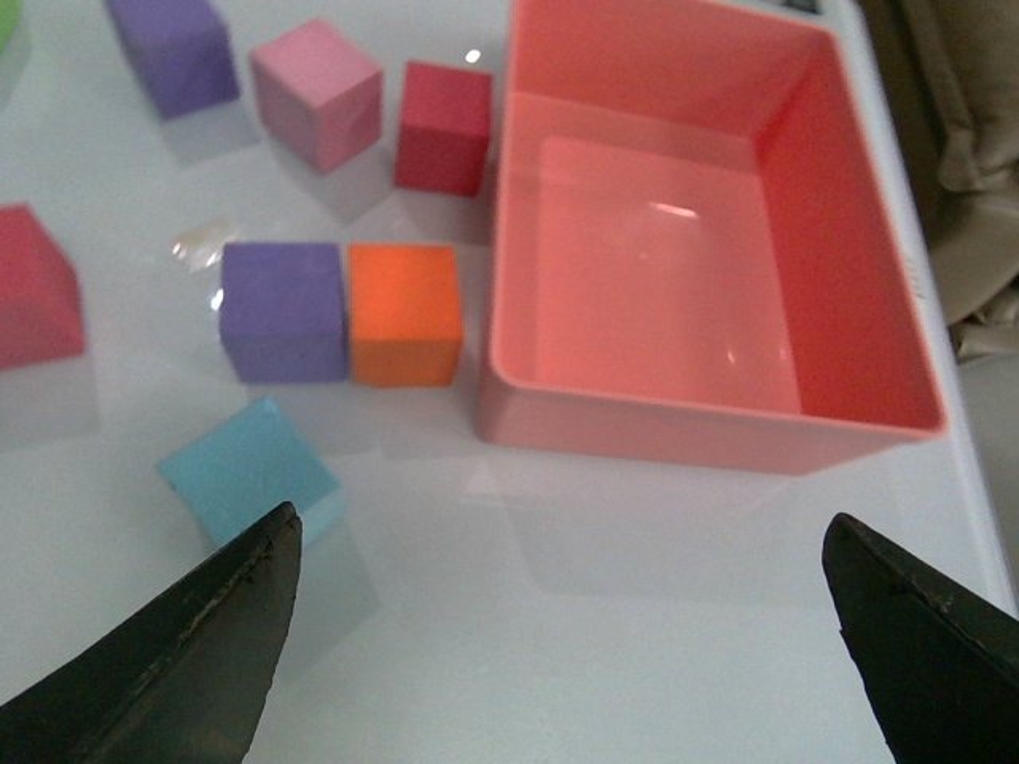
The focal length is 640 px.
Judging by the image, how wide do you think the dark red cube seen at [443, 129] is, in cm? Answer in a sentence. The real-world width of the dark red cube seen at [443, 129] is close to 5.6 centimetres.
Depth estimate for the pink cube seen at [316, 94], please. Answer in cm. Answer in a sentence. The estimated depth of the pink cube seen at [316, 94] from the camera is 38.2 centimetres.
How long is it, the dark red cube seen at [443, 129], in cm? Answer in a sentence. The longest visible dimension of the dark red cube seen at [443, 129] is 7.9 centimetres.
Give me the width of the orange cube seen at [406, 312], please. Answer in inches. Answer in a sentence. Measured across, the orange cube seen at [406, 312] comes to 2.2 inches.
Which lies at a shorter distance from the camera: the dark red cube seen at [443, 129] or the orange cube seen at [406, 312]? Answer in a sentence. Comparing how far the dark red cube seen at [443, 129] and the orange cube seen at [406, 312] are from the camera, the nearer is the orange cube.
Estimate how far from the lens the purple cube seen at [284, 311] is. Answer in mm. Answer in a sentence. The distance between the lens and the purple cube seen at [284, 311] is 307 millimetres.
